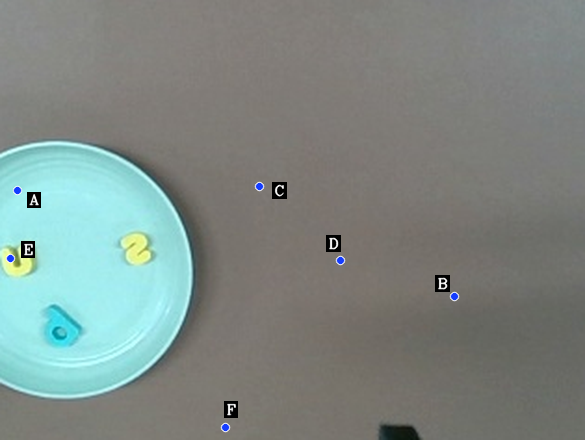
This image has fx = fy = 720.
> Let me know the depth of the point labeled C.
55.4 cm, roughly.
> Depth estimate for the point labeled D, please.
57.0 cm, roughly.
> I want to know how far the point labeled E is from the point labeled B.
roughly 34.7 cm
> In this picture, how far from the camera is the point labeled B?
Close to 58.4 cm.
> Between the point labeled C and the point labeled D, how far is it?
Somewhere around 8.7 cm.
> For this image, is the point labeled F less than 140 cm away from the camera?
Yes
